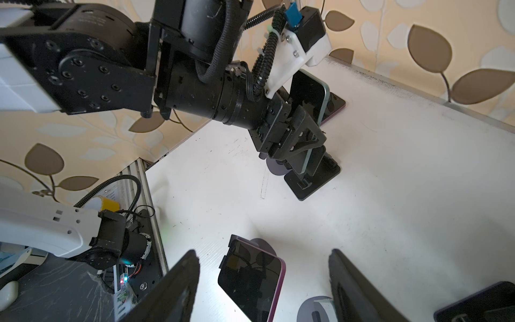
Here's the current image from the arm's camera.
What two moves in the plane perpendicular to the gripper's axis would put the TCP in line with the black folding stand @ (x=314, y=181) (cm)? 11.5 centimetres to the right, then 13.6 centimetres down
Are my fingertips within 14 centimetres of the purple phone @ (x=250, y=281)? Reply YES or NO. NO
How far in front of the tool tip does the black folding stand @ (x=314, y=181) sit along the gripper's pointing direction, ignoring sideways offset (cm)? 27.6 centimetres
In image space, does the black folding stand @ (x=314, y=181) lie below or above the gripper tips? above
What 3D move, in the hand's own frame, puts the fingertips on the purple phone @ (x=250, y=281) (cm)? 1.6 centimetres to the left, then 16.5 centimetres down, then 8.8 centimetres forward
